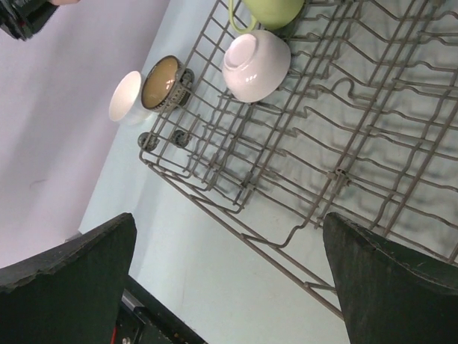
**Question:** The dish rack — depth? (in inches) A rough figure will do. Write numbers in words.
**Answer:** fourteen inches

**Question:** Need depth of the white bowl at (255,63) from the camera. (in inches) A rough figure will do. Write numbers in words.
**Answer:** eighteen inches

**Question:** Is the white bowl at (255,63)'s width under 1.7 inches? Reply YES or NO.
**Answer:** NO

